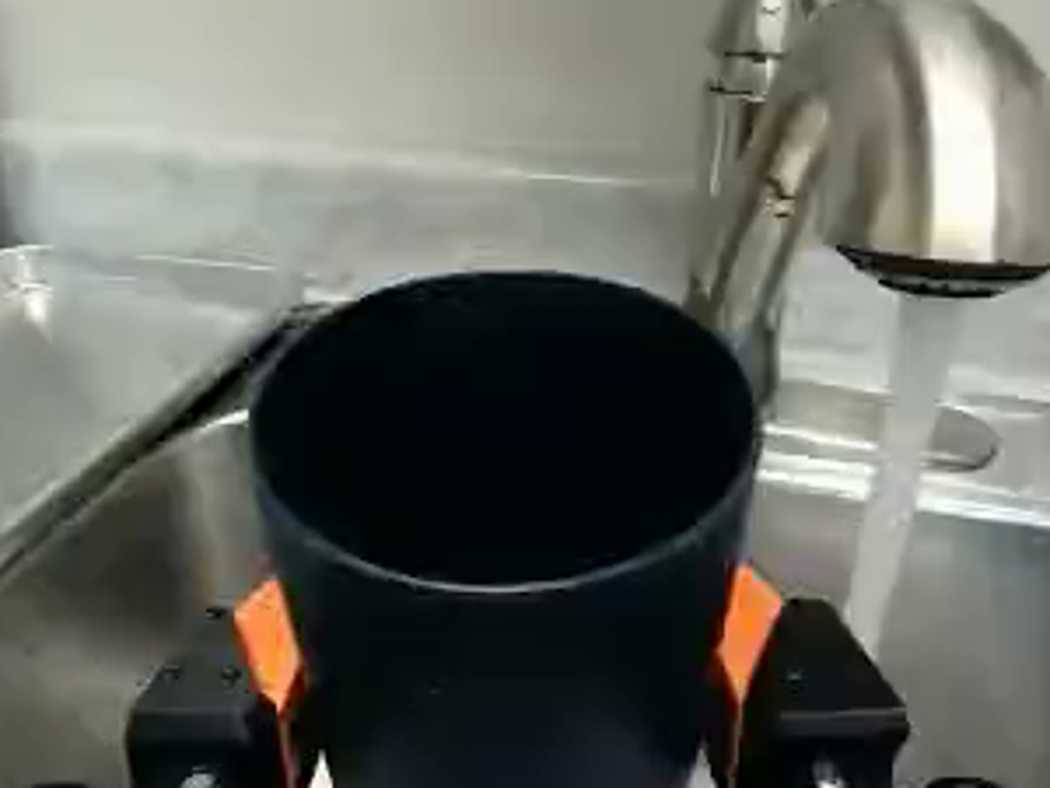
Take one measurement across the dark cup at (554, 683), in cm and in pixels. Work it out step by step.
True span: about 5.9 cm
Edges: (298, 632), (703, 713)
Span in the image = sqrt((703 - 298)^2 + (713 - 632)^2) = 413 px
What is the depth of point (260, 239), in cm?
52.4
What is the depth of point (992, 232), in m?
0.153
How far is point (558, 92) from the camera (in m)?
0.459
